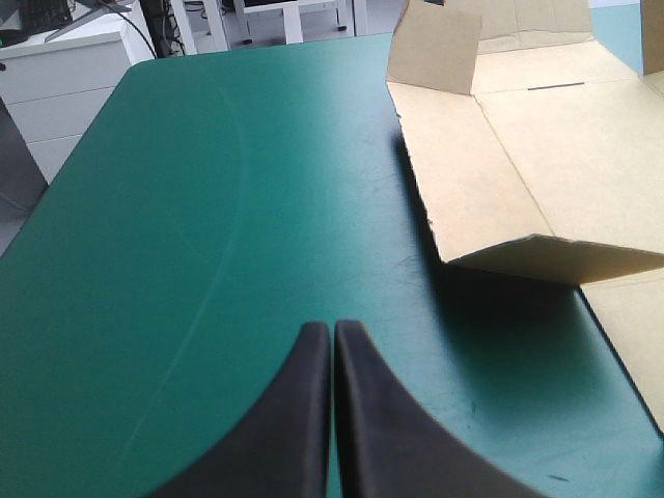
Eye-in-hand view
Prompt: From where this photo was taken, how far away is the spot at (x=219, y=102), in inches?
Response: 24.4 inches.

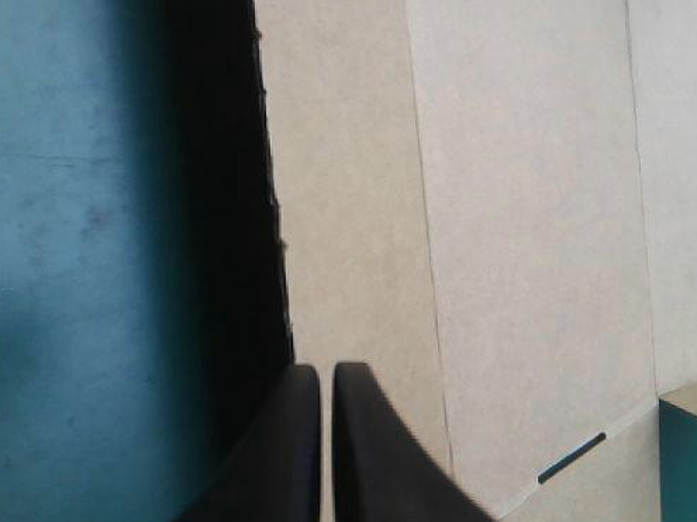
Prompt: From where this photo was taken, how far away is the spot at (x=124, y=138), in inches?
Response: 7.2 inches.

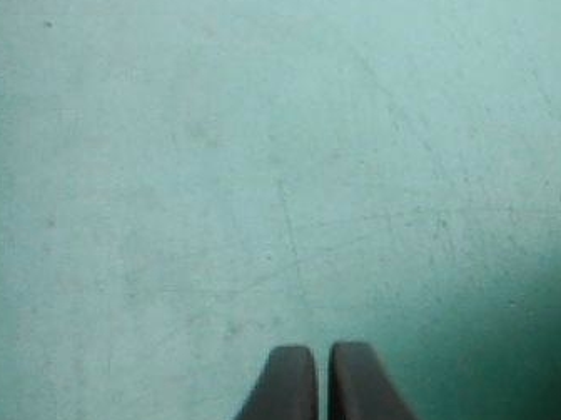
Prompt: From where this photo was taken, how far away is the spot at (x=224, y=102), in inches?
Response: 14.2 inches.

